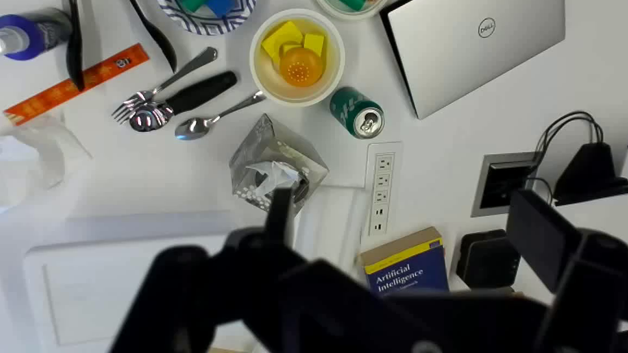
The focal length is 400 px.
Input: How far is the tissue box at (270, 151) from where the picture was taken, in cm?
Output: 66.4 cm or so.
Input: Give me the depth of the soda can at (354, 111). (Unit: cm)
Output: About 63.6 cm from the camera.
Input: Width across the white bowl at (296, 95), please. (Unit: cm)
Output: The white bowl at (296, 95): about 15.3 cm.
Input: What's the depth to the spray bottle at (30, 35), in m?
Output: Approximately 0.471 m.
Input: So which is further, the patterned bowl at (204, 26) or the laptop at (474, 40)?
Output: Looks like the laptop.
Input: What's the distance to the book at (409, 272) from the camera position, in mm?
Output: 902 mm from the camera.
